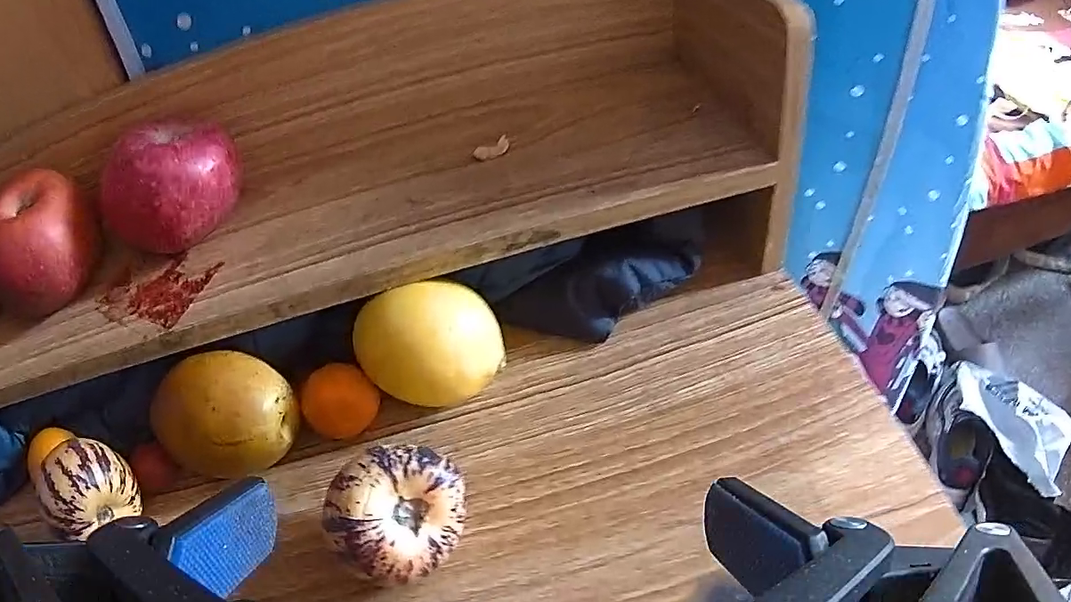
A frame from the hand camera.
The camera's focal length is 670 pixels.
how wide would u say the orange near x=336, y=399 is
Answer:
3.3 cm
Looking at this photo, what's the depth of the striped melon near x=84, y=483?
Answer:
23.3 cm
